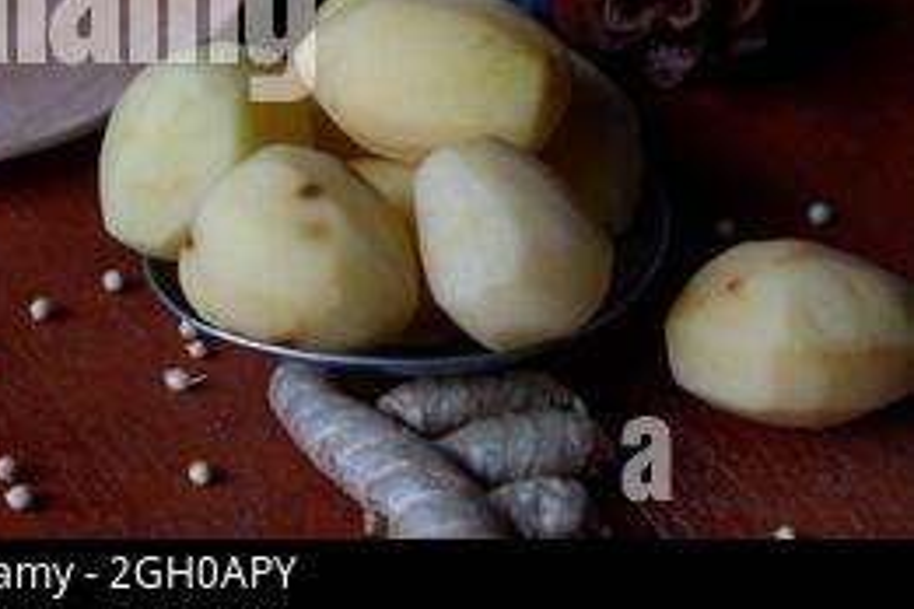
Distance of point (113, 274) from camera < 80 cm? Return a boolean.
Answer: true
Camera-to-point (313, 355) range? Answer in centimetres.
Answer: 59.4
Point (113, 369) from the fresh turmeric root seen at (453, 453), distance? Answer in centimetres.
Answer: 6.3
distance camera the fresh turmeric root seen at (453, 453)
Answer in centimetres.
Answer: 58.4
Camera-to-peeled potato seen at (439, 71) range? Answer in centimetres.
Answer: 60.1
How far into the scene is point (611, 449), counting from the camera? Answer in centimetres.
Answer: 58.5
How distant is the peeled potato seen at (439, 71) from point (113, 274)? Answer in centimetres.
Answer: 7.2
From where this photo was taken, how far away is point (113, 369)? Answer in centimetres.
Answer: 61.4
